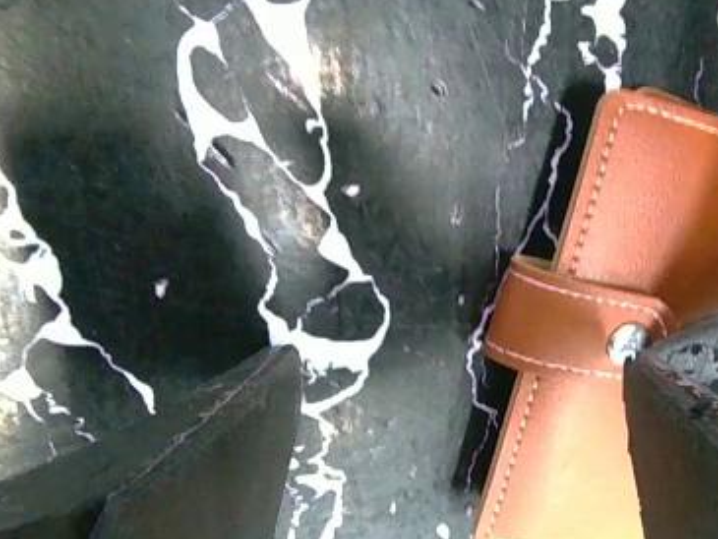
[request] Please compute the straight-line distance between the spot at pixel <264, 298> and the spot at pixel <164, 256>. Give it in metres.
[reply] roughly 0.020m
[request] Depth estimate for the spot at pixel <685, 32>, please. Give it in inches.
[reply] The spot at pixel <685, 32> sits about 6.2in away.
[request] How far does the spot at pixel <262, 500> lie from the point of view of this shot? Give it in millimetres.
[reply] Looks like 128mm.
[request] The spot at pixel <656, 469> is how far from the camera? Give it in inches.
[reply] 4.6in.
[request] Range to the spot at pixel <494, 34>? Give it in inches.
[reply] 5.8in, roughly.
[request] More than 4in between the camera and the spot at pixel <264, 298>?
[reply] yep
